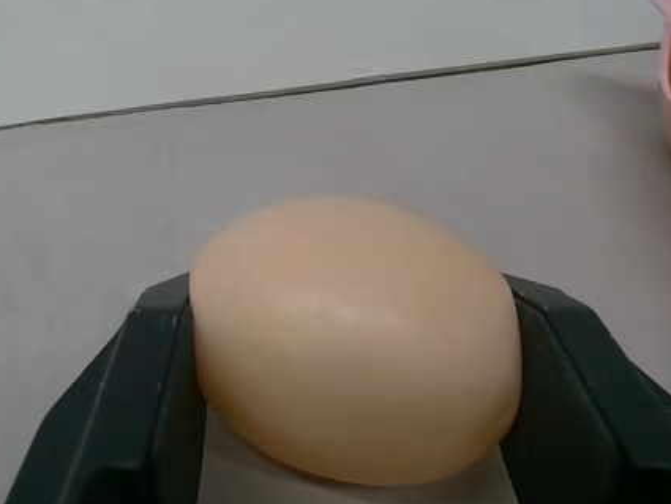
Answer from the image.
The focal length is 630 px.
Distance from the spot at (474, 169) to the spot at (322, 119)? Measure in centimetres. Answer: 3.6 cm
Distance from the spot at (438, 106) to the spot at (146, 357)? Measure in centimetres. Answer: 10.7 cm
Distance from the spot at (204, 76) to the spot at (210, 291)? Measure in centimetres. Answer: 8.2 cm
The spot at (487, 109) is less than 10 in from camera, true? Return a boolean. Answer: true
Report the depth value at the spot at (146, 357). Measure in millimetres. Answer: 70 mm
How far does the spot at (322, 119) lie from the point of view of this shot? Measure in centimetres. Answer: 14.4 cm
